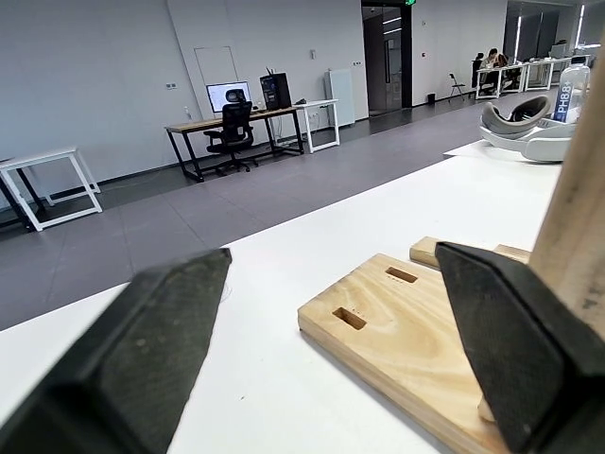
How much distance separates the camera from the spot at (358, 426)? Roughly 205 mm.
Are the camera and the spot at (507, 414) more than 100 mm apart? Return a boolean. False
Straight-line distance, the spot at (27, 329) to the spot at (521, 118)? Roughly 1045 mm.
What's the distance to the spot at (349, 323) from the camera position? Roughly 272 mm.
The spot at (487, 278) closer than 130 mm to the lens? Return a boolean. True
the spot at (416, 257) vs the spot at (521, 118), which is further away The spot at (521, 118).
From the camera, how far is the spot at (27, 329)? Roughly 358 mm.
